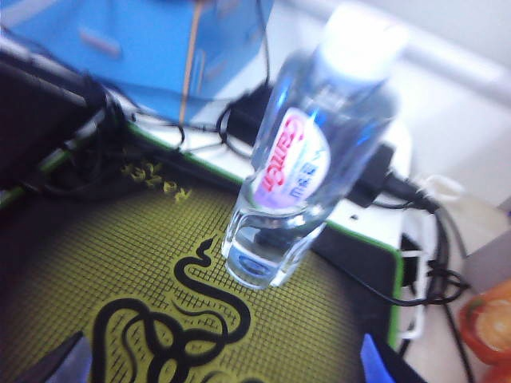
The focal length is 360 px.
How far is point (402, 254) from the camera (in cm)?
34.2
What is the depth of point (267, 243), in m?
0.215
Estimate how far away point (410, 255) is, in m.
0.343
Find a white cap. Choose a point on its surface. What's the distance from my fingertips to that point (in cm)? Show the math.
Where the fingertips would meet: pixel (226, 331), depth ≈ 9.6 cm
White cap: pixel (362, 41), depth ≈ 14.3 cm
Forward = object depth - fingertip depth = 14.3 - 9.6 = 4.7 cm
Right of the fingertips ≈ 4.9 cm
Down from the fingertips ≈ -9.5 cm
Distance = sqrt(forward^2 + right^2 + down^2) = sqrt(4.7^2 + 4.9^2 + (-9.5)^2) = 11.7 cm
